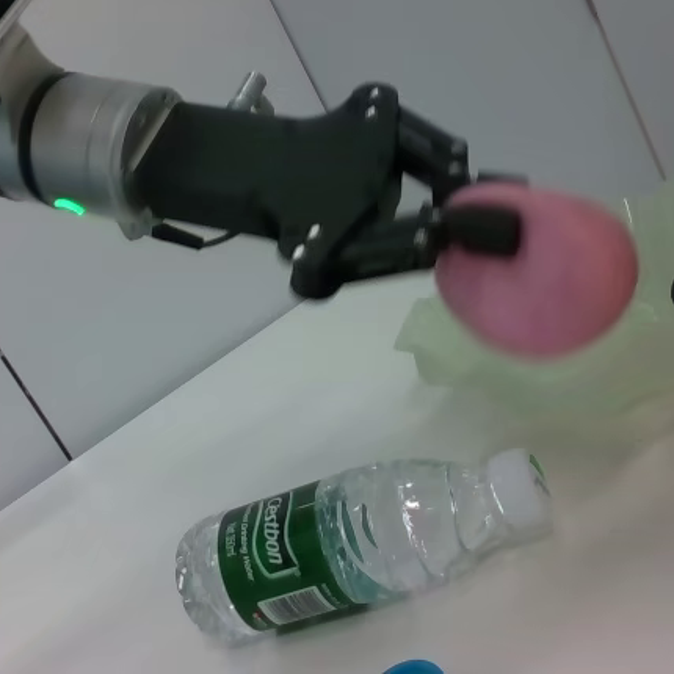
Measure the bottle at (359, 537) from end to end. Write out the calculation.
Physical size ≈ 18.6 cm
Endpoints: (177, 588), (546, 486)
Size in the image = sqrt((546 - 177)^2 + (588 - 486)^2) = 383 px
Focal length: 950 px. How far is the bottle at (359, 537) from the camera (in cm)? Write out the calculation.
Depth = focal length * physical size / size in the image = 950 * 18.6 / 383 = 46.1 cm
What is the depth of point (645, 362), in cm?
45.6
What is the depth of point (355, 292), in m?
0.92
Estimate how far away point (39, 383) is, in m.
0.90
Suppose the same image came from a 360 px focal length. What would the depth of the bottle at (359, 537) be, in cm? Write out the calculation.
Depth = focal length * physical size / size in the image = 360 * 18.6 / 383 = 17.5 cm
